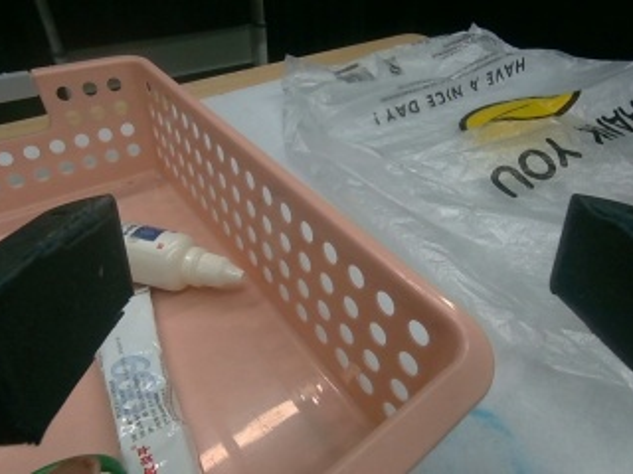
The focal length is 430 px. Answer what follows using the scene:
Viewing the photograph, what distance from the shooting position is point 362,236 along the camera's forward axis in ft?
0.480

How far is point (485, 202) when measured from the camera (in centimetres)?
30.3

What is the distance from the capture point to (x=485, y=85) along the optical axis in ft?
1.490

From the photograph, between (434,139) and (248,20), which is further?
(248,20)

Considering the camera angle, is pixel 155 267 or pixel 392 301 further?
pixel 155 267

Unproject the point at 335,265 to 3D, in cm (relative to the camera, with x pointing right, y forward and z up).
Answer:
(0.7, 16.0, -1.1)

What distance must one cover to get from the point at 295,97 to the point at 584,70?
1.057ft

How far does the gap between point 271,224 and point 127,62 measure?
0.169 m

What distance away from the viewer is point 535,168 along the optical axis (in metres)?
0.322

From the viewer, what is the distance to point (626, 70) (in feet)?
1.391

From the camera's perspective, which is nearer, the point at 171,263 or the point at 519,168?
the point at 171,263

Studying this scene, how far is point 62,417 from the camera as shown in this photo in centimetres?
17.8

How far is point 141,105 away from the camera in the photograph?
292 mm

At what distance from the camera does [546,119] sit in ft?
1.201

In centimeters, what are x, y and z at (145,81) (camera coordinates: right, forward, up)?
(-11.0, 27.5, 10.0)

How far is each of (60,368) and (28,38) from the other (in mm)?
1749

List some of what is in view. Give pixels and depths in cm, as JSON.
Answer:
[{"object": "pink basket", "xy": [414, 334], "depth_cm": 13.6}]

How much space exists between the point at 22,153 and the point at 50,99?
38 millimetres
